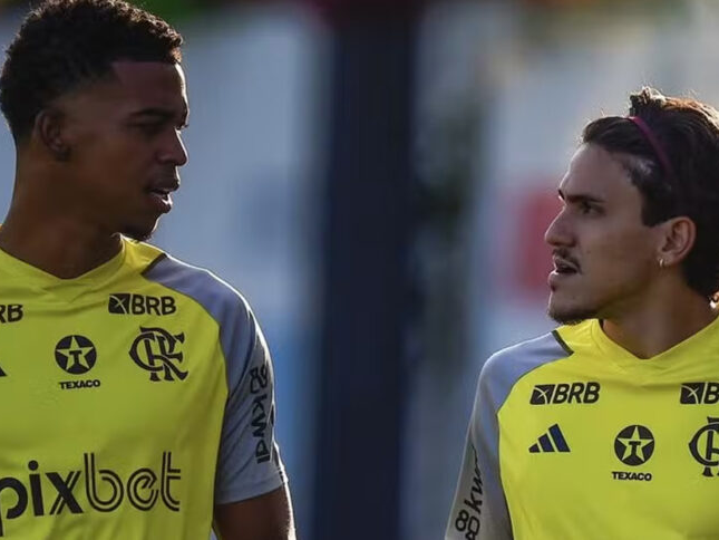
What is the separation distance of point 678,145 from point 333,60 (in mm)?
14400

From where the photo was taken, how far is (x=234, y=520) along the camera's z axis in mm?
10343

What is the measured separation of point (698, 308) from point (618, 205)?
0.30m

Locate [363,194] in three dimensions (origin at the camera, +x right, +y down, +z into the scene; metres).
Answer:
(0.02, -0.40, 24.33)

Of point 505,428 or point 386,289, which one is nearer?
point 505,428

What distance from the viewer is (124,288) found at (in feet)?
33.7

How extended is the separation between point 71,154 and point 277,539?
102 cm

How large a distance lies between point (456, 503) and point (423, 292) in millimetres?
13351

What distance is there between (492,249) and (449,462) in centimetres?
121

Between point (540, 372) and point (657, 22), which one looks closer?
point (540, 372)

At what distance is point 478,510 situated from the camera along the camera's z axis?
34.9ft

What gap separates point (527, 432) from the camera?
1033 centimetres

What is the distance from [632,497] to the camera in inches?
392

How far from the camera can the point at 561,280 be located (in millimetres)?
10196

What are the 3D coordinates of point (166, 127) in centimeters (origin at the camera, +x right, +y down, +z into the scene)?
(-42, -31, 1007)

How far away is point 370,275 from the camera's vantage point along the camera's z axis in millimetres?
24360

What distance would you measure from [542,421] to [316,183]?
14.5m

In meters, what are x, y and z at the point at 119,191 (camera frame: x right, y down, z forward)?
(-0.52, -0.17, 10.01)

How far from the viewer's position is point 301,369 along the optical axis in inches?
975

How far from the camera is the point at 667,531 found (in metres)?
9.82

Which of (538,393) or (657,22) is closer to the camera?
(538,393)
